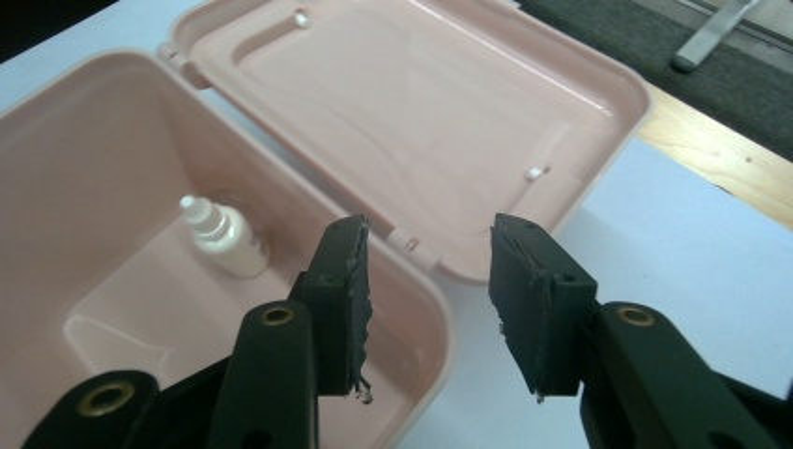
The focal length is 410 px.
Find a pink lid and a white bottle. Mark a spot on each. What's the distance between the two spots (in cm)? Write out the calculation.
Pink lid: at (459, 116), depth ≈ 21.9 cm
White bottle: at (223, 238), depth ≈ 22.6 cm
Difference across the image ≈ 14.6 cm
Depth difference = 22.6 - 21.9 = 0.7 cm
Straight-line distance = √(difference across the image² + depth difference²) = √(14.6² + 0.7²) = 14.6 cm
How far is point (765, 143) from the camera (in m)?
1.08
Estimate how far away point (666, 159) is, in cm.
30.9
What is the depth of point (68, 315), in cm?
26.3
